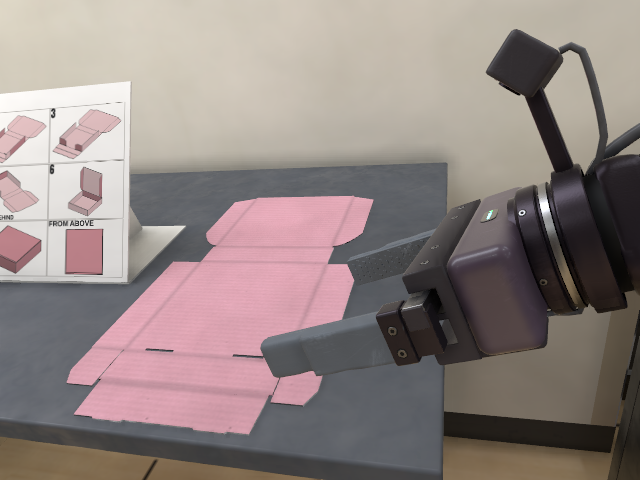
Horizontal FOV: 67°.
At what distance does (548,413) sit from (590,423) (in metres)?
0.11

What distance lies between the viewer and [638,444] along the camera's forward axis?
0.84 meters

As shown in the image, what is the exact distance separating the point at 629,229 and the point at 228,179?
964mm

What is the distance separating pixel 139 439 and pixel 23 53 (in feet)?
3.55

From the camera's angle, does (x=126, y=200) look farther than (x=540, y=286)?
Yes

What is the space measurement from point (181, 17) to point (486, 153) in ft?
2.31

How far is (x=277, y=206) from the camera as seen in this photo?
91.7cm

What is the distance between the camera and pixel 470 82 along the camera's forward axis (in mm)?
964

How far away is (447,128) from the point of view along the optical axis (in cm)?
101.6

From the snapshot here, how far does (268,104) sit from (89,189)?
471 mm

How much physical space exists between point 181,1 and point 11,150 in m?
0.47

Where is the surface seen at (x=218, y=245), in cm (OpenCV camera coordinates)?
(-16.6, 0.9, 79.9)

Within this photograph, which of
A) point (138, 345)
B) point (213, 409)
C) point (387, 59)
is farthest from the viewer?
point (387, 59)

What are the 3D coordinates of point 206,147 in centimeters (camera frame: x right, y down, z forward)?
(-27.1, -22.1, 116.6)

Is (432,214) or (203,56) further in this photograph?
(203,56)

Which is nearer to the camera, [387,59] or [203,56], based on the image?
[387,59]

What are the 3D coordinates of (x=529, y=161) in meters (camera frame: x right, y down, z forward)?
(0.434, -0.162, 1.009)

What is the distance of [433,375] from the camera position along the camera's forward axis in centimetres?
48.5

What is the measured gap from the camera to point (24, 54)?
1.16m

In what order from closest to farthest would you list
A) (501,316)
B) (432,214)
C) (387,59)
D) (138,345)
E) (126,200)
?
(501,316), (138,345), (126,200), (432,214), (387,59)

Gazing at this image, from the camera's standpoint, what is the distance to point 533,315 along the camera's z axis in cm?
19.8

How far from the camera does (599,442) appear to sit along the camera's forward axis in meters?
1.31

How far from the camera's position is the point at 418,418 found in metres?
0.44
